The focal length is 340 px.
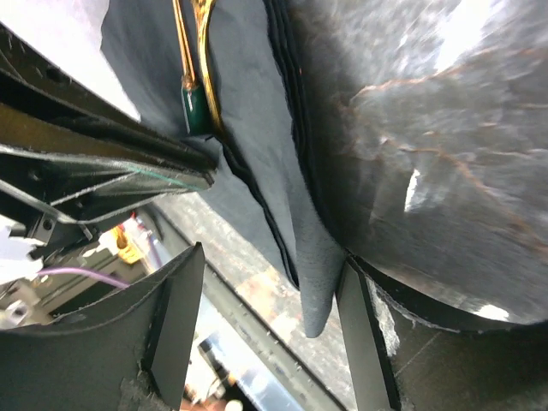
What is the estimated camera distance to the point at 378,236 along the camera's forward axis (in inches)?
4.97

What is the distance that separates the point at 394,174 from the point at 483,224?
0.093 ft

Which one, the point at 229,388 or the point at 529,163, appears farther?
the point at 229,388

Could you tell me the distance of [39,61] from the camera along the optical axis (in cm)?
14.5

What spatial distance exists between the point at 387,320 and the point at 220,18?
115 mm

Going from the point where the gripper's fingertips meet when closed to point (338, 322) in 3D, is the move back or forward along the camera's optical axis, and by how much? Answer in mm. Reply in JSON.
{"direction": "forward", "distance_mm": 45}

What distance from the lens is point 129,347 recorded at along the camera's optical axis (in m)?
0.072

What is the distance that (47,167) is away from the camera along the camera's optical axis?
16.3cm

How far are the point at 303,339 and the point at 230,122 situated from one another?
0.183 meters

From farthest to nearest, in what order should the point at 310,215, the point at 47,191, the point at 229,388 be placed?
the point at 229,388 → the point at 47,191 → the point at 310,215

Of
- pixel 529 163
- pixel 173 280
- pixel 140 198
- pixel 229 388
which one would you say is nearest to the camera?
pixel 529 163

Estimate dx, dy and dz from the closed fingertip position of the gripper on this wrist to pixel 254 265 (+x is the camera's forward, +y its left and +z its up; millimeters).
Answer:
(103, 11, -23)

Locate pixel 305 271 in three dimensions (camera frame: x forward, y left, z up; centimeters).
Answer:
(14.3, -1.4, -2.8)

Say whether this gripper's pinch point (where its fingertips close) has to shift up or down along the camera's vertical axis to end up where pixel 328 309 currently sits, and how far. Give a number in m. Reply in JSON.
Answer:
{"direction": "down", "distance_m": 0.028}

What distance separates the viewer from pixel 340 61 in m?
0.097

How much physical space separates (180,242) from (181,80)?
0.285 m

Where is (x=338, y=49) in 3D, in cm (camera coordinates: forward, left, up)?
(9.5, -1.9, 4.5)

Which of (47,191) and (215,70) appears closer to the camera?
(215,70)

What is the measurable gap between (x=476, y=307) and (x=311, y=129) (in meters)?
0.081

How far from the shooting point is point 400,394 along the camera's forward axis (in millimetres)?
75

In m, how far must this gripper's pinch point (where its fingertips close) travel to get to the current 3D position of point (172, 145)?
0.074

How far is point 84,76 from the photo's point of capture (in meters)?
0.346

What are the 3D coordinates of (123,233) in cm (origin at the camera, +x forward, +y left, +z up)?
(89.2, 39.7, -7.2)

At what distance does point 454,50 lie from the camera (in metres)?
0.073

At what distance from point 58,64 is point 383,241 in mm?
461

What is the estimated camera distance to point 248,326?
377 mm

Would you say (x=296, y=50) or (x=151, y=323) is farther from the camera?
(x=296, y=50)
